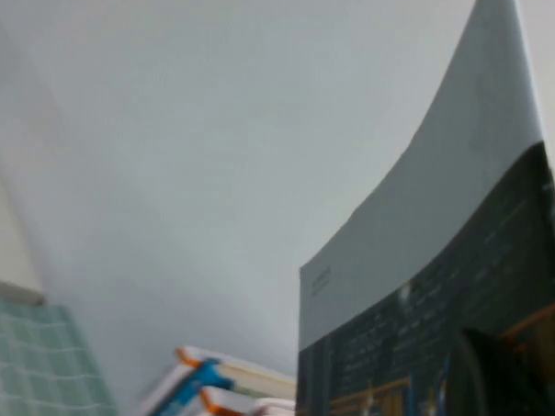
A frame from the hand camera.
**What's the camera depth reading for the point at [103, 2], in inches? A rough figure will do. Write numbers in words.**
thirty-three inches

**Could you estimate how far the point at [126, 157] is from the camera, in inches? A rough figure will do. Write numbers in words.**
thirty-one inches

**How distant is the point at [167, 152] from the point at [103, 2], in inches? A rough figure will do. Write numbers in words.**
ten inches

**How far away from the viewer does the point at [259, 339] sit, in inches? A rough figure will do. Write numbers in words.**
twenty-six inches

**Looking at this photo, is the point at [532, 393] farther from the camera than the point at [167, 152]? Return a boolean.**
false

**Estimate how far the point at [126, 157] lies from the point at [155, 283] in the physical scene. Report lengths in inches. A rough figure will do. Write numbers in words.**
seven inches

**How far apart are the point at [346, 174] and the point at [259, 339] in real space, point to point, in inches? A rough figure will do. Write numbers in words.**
nine inches

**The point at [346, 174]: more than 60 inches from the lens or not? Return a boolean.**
false

